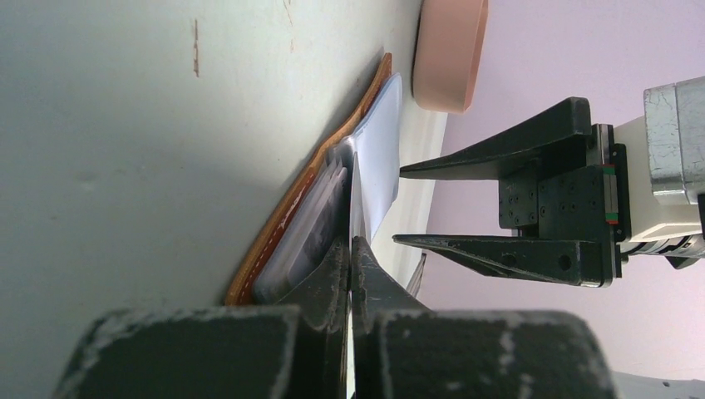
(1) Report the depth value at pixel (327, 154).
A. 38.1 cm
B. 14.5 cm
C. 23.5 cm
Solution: B.
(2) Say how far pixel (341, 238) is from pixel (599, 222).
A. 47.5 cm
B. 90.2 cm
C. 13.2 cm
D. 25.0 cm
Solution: C.
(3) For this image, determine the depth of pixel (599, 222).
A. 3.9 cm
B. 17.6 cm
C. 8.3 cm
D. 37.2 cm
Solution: B.
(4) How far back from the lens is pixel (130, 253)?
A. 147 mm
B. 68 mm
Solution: B.
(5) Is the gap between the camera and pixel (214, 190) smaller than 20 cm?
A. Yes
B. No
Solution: A.
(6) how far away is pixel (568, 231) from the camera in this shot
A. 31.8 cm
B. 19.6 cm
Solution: B.
